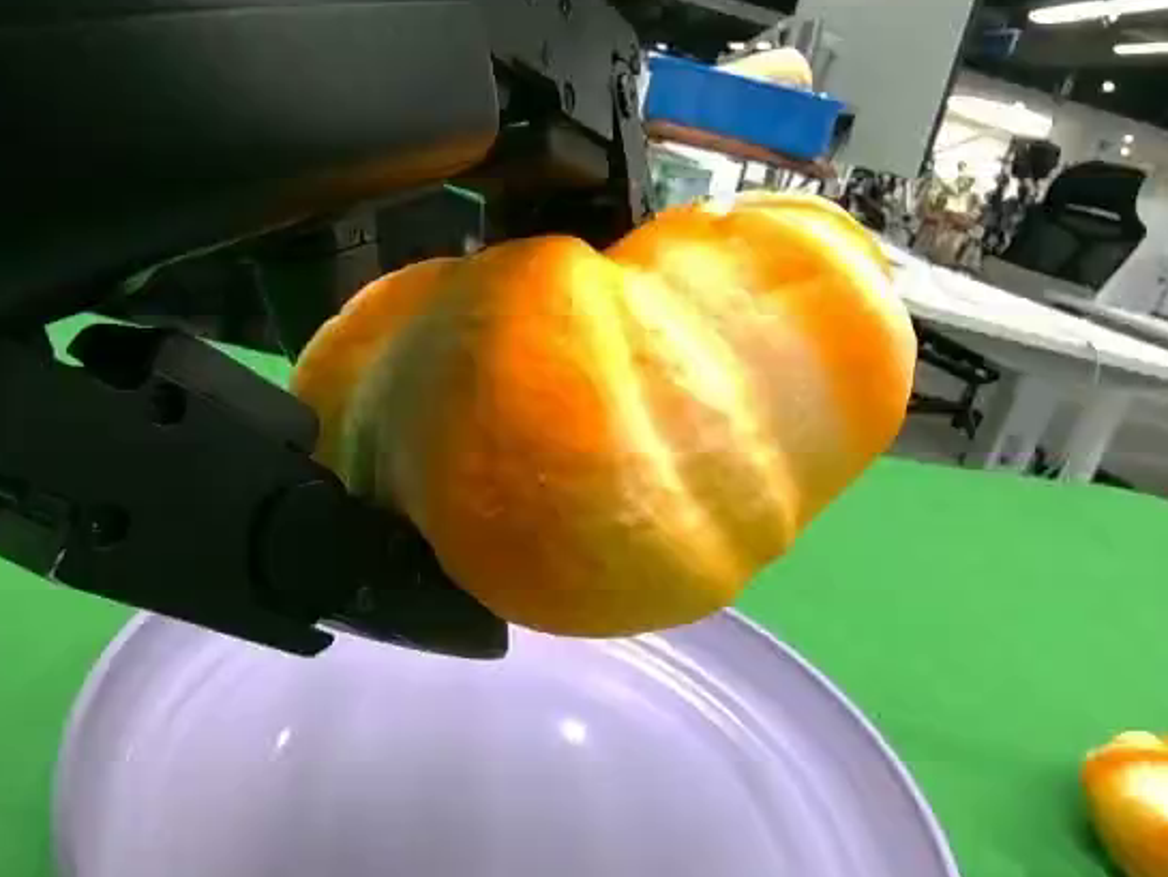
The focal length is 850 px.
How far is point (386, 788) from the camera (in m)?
0.201
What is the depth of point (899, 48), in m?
1.295
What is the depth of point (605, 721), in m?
0.241
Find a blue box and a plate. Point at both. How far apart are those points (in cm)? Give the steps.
Blue box: at (697, 95), depth: about 103.7 cm
Plate: at (678, 764), depth: about 23.0 cm
Difference in the image plane: about 49.7 cm
Depth difference = 103.7 - 23.0 = 80.7 cm
Distance = sqrt(difference in the image plane^2 + depth difference^2) = sqrt(49.7^2 + 80.7^2) = 94.8 cm
